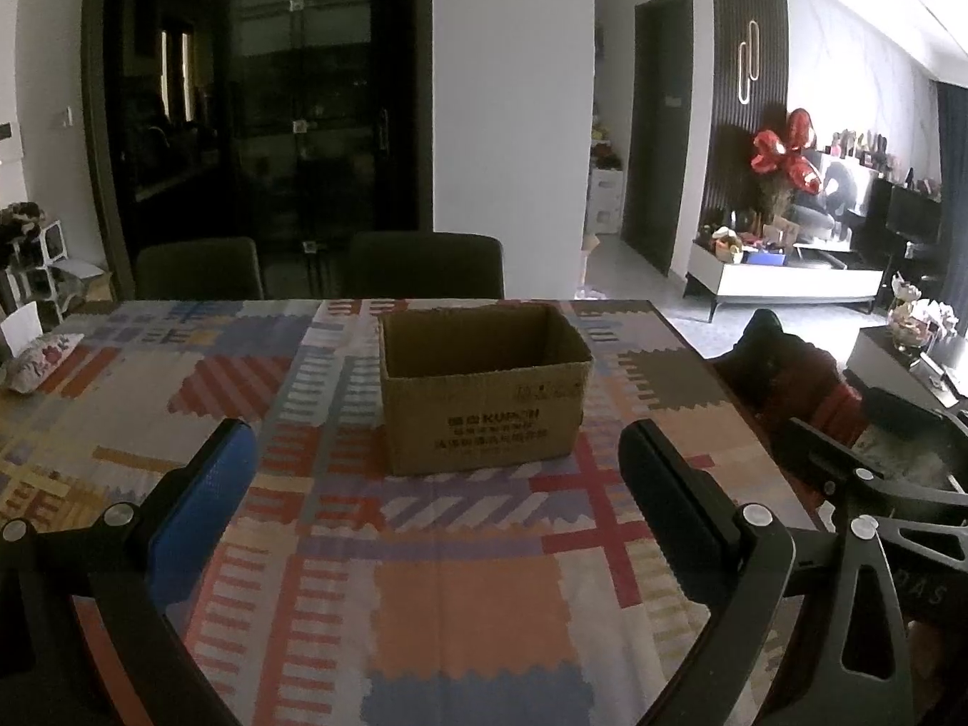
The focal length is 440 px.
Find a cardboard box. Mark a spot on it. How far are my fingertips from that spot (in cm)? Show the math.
Where the fingertips would meet: pixel (436, 413), depth ≈ 13.1 cm
Cardboard box: pixel (487, 385), depth ≈ 44.7 cm
Forward = object depth − fingertip depth = 44.7 − 13.1 = 31.6 cm
Right of the fingertips ≈ 5.3 cm
Down from the fingertips ≈ 5.5 cm
Straight-line distance = √(forward² + right² + down²) = √(31.6² + 5.3² + 5.5²) = 32.5 cm
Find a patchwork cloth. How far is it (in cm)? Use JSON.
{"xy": [496, 604], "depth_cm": 34.5}
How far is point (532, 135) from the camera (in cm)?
152.1
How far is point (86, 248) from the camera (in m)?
1.644
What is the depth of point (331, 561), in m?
0.389
